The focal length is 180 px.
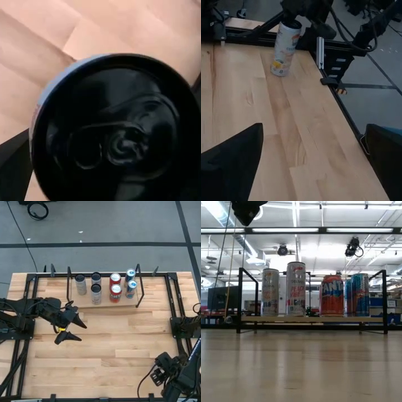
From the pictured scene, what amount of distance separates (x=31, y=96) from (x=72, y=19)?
9.6cm

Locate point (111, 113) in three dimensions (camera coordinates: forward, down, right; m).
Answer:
(0.085, 0.006, 0.005)

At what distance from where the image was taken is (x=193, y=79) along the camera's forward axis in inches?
9.72

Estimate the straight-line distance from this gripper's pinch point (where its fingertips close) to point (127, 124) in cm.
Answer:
3.1

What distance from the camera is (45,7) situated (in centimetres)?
18.7

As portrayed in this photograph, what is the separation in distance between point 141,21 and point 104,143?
0.593 ft

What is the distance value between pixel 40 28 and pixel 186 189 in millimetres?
186

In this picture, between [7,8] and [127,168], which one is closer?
[127,168]

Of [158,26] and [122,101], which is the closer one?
[122,101]

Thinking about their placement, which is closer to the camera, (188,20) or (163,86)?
(163,86)

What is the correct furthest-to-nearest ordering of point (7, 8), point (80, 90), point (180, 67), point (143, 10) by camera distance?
1. point (180, 67)
2. point (143, 10)
3. point (7, 8)
4. point (80, 90)

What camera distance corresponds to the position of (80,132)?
3.26 inches

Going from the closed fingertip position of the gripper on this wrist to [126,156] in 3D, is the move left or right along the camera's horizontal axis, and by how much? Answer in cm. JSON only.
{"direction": "right", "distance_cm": 1.8}

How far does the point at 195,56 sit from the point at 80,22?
150 mm

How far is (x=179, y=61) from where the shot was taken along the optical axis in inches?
9.40

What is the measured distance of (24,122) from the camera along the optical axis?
0.191m

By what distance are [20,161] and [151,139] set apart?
0.197 feet

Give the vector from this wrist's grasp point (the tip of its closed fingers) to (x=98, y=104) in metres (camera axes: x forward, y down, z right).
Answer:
(-0.025, -0.018, 0.005)

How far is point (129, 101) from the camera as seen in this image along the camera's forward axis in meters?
0.087

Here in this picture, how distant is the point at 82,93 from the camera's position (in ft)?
0.274

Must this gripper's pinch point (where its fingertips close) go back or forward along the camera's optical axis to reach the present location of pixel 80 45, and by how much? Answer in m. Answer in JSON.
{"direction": "forward", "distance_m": 0.092}

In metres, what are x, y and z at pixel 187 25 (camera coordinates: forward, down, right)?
(0.237, -0.091, 0.104)

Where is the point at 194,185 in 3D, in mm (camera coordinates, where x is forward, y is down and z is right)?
(69, 30, 33)

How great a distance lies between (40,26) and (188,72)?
0.611 ft

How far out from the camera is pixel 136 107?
0.088 metres

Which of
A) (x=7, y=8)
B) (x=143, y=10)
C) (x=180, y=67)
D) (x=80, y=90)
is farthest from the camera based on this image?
(x=180, y=67)

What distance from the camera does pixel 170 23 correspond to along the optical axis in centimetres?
23.0
